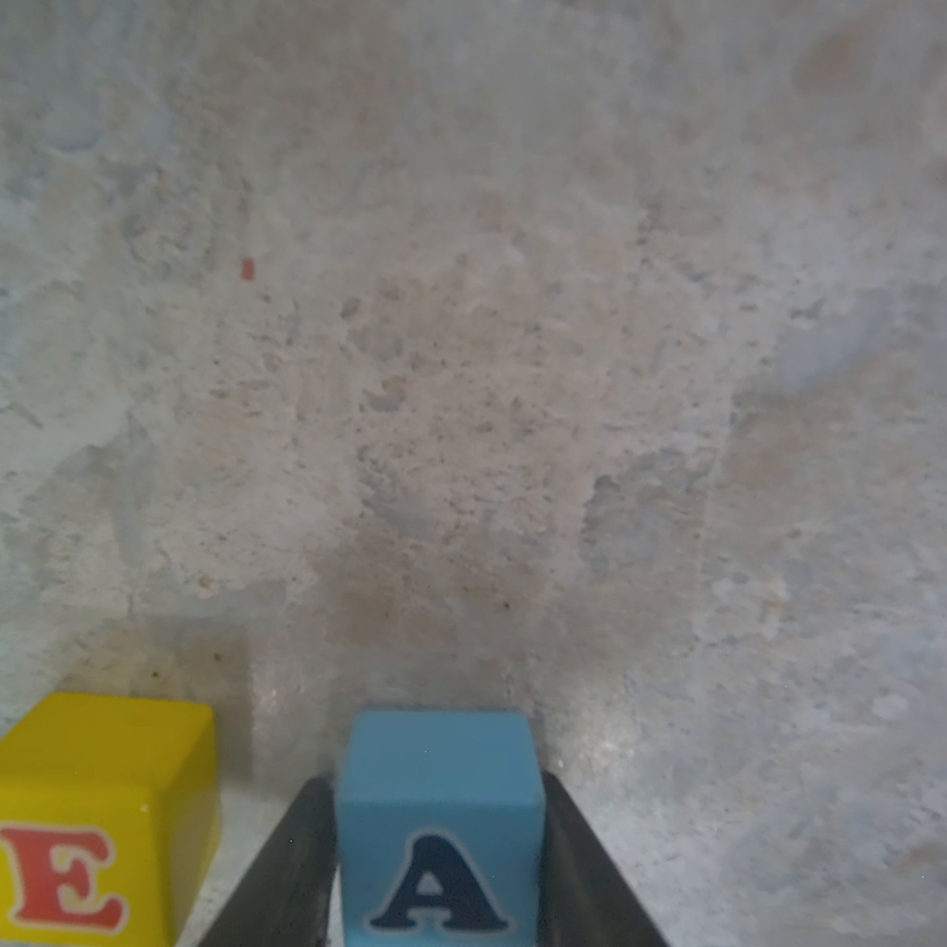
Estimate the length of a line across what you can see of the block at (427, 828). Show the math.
True span ≈ 2.8 cm
Opposite edges: (336, 828), (543, 828)
Span in the image = 543 - 336 = 207 px
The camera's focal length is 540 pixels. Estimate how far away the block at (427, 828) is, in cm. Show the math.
Depth = focal length × true span / span in the image = 540 × 2.8 / 207 = 7.3 cm
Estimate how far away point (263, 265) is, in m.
0.071
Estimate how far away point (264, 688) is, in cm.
8.8
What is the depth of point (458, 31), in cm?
6.3
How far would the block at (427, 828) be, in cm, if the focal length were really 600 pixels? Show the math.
Depth = focal length × true span / span in the image = 600 × 2.8 / 207 = 8.1 cm
